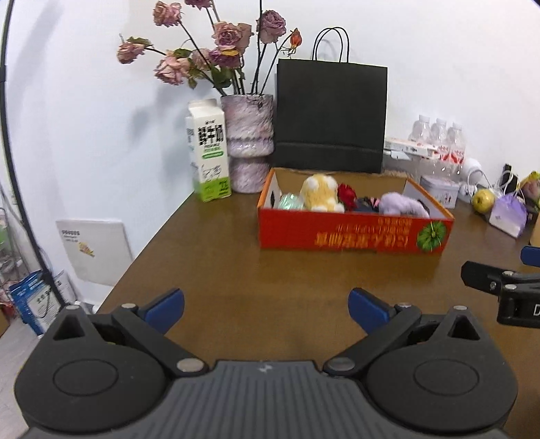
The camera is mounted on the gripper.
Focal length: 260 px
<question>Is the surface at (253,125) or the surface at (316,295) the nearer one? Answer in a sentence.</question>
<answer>The surface at (316,295) is in front.</answer>
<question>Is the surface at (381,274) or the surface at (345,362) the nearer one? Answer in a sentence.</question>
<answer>The surface at (345,362) is in front.</answer>
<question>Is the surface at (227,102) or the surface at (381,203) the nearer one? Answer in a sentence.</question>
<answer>The surface at (381,203) is in front.</answer>
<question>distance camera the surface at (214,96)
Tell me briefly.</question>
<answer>Roughly 629 millimeters from the viewpoint.</answer>
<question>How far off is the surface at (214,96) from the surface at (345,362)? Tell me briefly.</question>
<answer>Straight line: 702 millimeters.</answer>
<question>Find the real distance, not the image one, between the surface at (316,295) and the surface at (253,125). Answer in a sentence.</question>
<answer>I get 392 millimeters.</answer>
